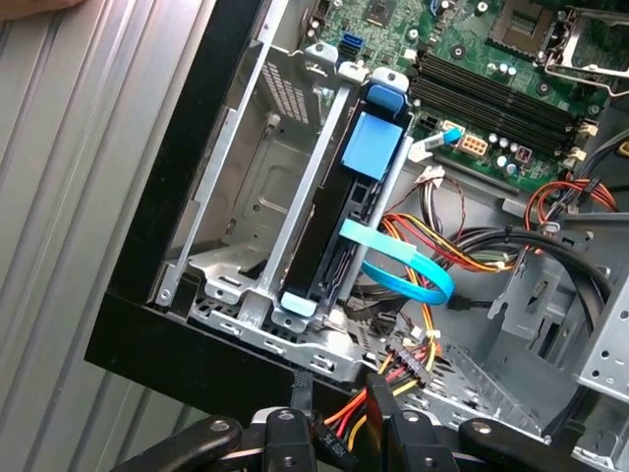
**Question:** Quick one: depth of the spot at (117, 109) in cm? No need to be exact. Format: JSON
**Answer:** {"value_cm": 34}

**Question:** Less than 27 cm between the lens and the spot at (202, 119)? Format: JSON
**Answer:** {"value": true}

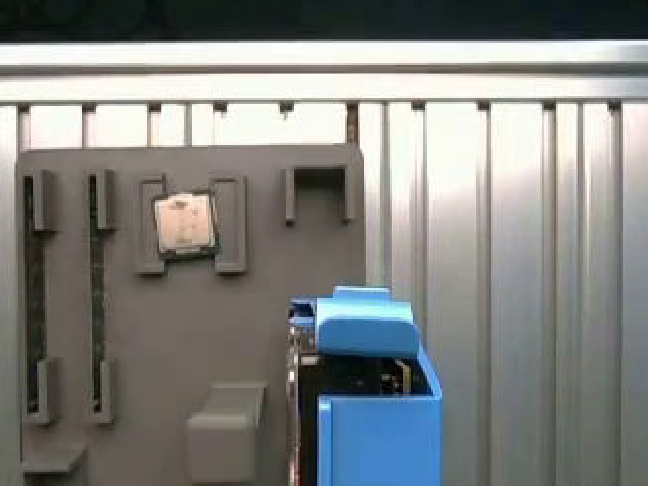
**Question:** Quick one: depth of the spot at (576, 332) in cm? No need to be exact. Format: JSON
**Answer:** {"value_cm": 47}

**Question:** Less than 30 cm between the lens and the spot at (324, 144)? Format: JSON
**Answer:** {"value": false}

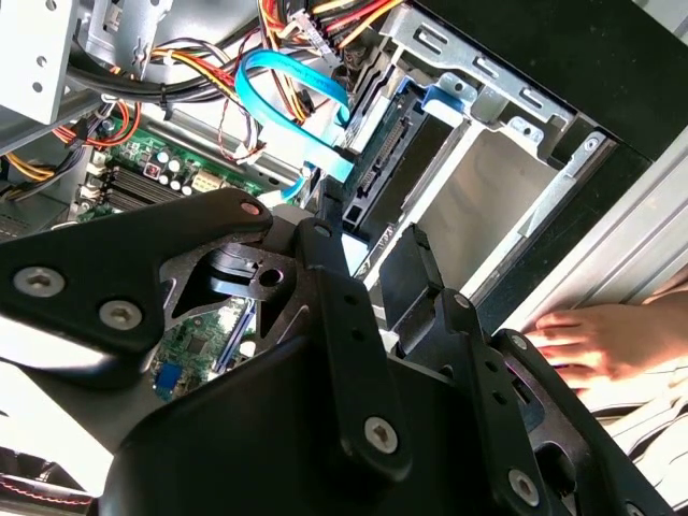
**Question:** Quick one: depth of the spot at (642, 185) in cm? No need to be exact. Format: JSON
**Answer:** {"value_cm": 37}

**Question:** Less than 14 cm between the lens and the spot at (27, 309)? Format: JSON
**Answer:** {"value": true}

